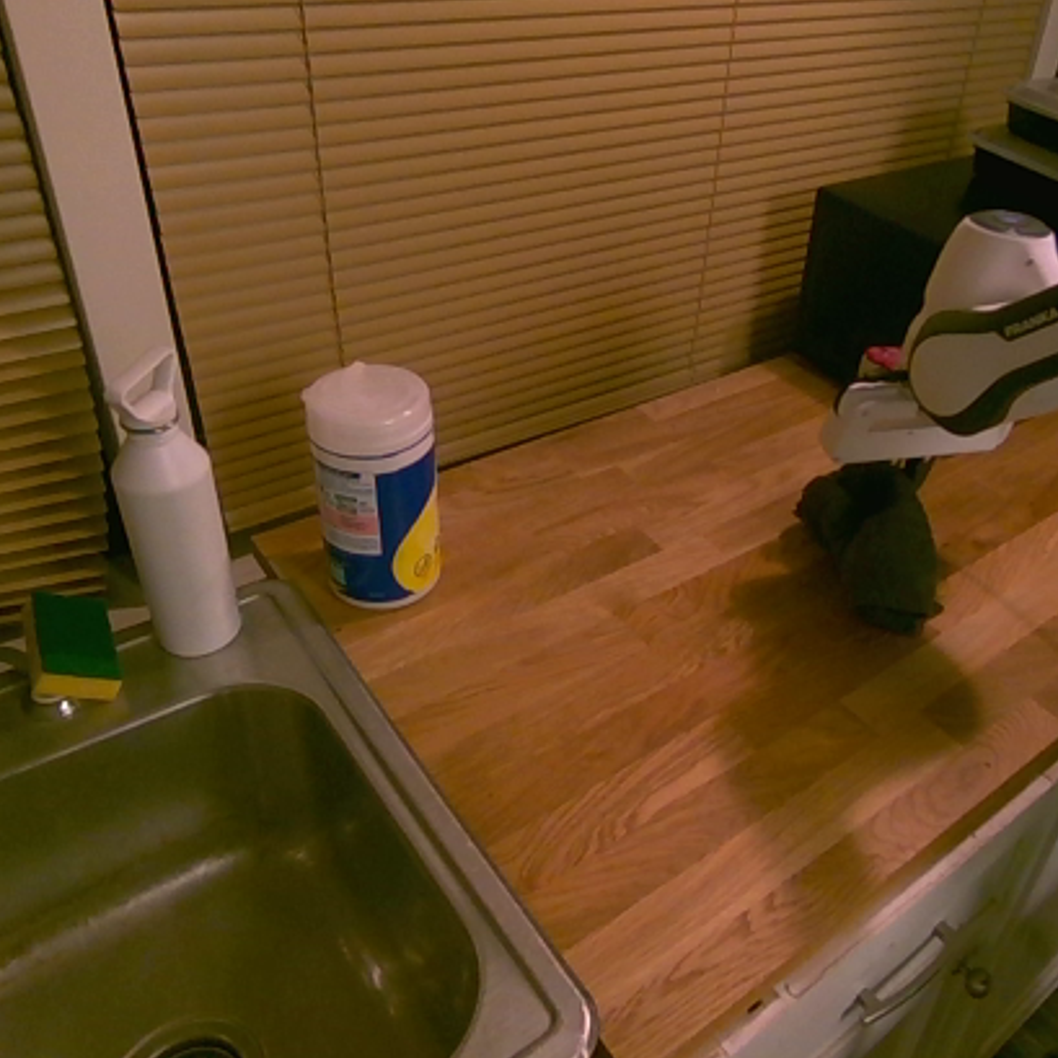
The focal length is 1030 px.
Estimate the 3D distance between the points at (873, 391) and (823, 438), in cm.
6.7
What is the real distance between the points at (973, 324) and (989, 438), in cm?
28.0
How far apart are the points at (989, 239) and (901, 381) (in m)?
0.16
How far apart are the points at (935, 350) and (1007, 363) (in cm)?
6.1
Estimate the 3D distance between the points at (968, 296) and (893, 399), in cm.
12.3
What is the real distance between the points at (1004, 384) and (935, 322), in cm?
8.3
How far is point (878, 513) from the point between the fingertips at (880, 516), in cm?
2.5
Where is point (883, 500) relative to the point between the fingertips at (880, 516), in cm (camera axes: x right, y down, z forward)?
-0.5, -1.8, -3.5
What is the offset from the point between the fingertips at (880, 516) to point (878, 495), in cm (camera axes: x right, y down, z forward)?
-1.1, -2.3, -3.7
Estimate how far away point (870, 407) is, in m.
0.93
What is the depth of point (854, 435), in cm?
95.2
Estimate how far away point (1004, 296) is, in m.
0.85
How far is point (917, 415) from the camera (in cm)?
96.0
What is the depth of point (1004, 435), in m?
1.02
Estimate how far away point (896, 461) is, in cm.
100.8
